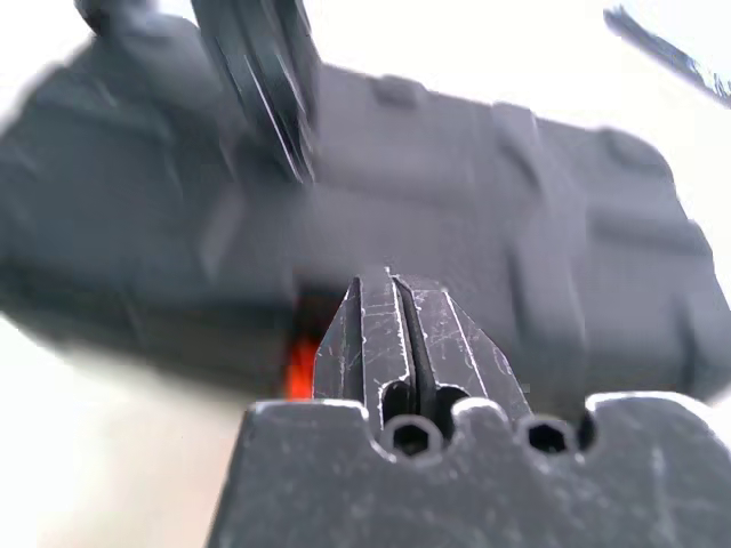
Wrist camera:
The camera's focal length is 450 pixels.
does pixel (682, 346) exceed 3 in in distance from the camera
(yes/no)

Yes.

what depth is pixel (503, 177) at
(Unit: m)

The depth is 0.158 m.

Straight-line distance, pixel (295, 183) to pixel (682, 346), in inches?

Best guess: 4.7 in.

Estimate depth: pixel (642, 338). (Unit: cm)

Roughly 12.6 cm.

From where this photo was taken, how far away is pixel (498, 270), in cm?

Roughly 13.0 cm.

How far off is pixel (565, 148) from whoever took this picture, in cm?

It's about 18.0 cm away.

